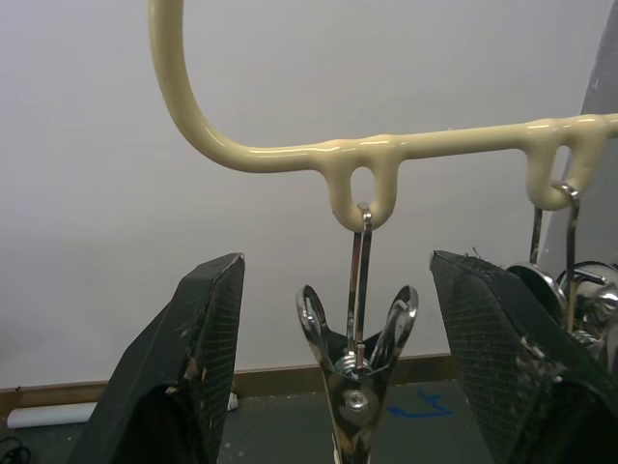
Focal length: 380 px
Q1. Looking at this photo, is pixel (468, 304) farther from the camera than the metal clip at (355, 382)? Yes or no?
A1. no

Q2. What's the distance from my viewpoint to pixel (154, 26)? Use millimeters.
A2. around 86 mm

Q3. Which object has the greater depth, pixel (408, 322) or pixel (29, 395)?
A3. pixel (29, 395)

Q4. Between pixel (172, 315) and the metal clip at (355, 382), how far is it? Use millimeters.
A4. around 65 mm

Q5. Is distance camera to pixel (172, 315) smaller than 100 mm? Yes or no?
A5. yes

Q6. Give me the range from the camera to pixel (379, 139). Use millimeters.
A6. around 105 mm

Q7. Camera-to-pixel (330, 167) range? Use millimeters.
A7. around 104 mm

